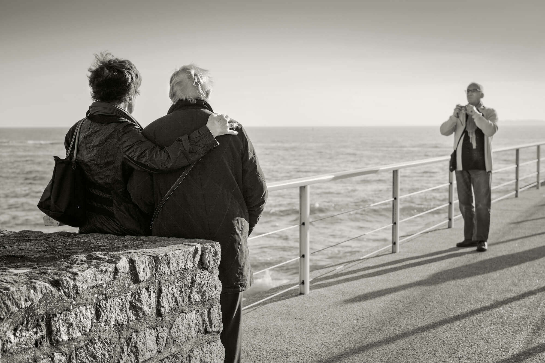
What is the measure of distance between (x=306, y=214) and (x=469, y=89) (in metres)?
2.58

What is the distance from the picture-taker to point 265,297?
4.19 meters

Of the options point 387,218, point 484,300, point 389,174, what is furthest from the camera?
point 389,174

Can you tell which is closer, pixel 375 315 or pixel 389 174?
pixel 375 315

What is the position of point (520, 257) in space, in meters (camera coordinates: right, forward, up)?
(2.54, 5.24, -0.78)

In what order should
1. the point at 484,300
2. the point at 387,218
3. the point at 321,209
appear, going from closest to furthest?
the point at 484,300 → the point at 387,218 → the point at 321,209

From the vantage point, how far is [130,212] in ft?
8.11

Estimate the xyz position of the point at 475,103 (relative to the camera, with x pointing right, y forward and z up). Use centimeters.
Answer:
(219, 552, 84)

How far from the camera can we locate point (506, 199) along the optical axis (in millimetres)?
9477

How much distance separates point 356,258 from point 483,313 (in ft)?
6.47

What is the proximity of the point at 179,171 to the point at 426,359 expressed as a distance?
1.79 metres

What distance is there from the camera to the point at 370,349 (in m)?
3.09

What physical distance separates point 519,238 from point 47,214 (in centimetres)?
549

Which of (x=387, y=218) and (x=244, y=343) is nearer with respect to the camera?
(x=244, y=343)

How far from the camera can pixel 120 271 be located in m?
1.74

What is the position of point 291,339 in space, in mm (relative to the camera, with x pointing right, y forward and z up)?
(124, 3311, -1021)

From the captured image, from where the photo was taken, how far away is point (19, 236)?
234 cm

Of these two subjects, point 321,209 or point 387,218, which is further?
point 321,209

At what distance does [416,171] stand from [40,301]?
35.0 metres

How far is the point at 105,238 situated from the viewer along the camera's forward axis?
2273 millimetres

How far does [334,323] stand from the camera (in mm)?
3576

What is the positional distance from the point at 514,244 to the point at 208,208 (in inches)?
183

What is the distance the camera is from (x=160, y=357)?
190 cm
